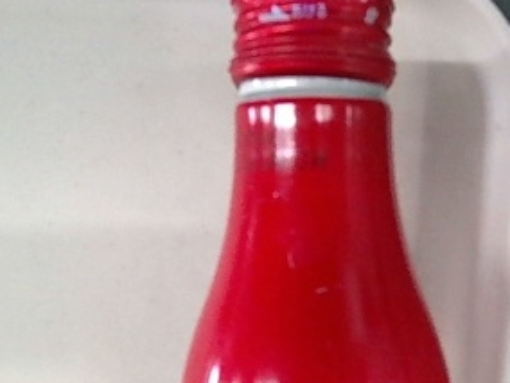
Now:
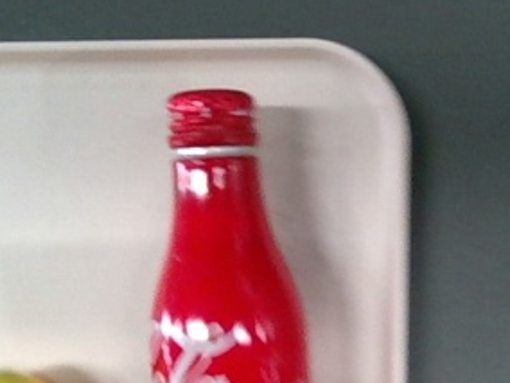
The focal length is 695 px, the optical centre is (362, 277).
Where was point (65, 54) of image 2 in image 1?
out of view
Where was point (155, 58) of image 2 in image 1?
out of view
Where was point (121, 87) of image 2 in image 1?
[101, 17]
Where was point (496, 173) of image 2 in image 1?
out of view
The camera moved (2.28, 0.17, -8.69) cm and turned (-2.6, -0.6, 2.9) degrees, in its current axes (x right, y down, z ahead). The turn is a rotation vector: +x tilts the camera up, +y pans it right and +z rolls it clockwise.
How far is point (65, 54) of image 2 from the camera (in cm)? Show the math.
Match in image 1: out of view, so can't triangulate
Depth by eye: about 25.5 cm
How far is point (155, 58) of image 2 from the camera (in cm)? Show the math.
Match in image 1: out of view, so can't triangulate
Depth by eye: about 25.3 cm
